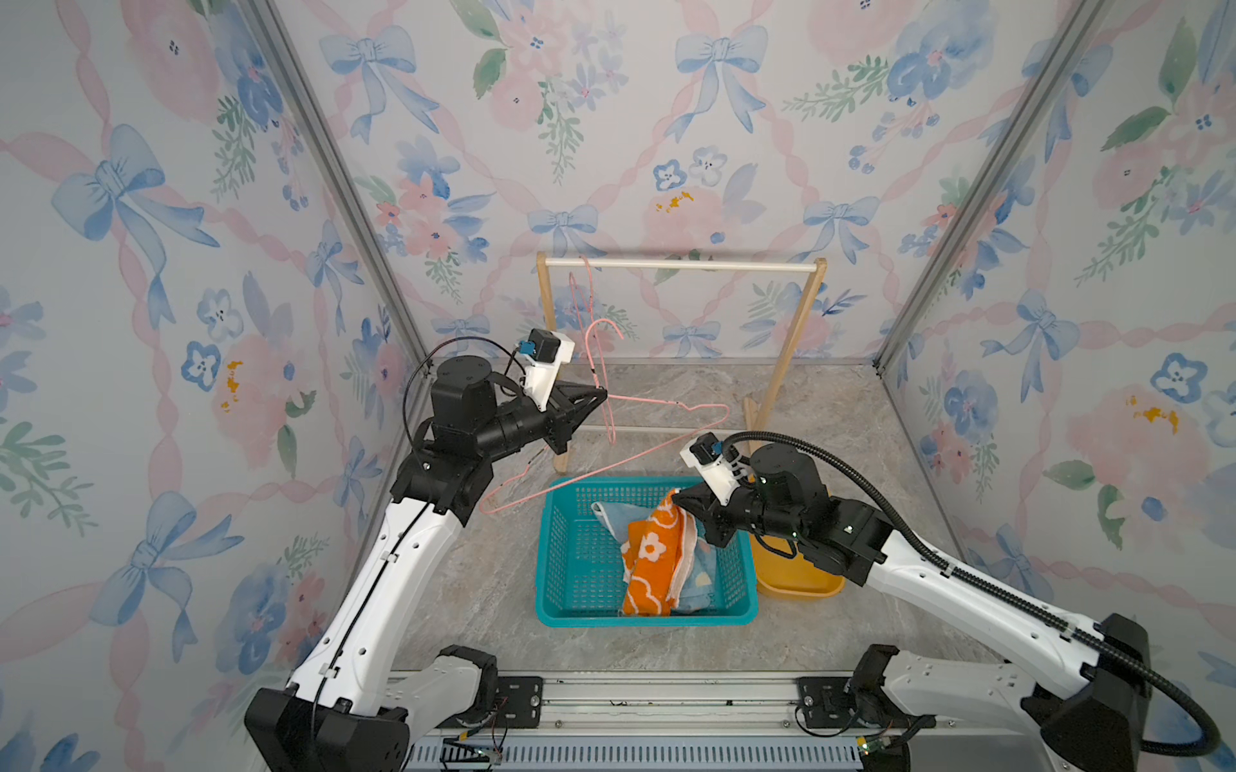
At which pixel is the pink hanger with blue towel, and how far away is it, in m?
(581, 306), 1.143 m
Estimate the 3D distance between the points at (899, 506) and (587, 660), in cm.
68.4
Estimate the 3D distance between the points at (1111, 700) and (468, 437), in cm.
60.9
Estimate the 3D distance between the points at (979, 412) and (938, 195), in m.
0.43
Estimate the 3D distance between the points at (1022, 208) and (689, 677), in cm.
98.8
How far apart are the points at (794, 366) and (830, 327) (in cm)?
12.5
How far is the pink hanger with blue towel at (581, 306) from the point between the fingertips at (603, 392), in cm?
53.8
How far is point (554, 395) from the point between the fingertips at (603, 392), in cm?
9.1
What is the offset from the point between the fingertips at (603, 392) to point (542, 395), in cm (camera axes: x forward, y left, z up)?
-8.5, 6.9, -0.7
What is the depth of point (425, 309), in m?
1.15
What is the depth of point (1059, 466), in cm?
77.3
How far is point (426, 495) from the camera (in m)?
0.48
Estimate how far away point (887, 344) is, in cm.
121.5
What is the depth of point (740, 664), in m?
0.80
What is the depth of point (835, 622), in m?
0.84
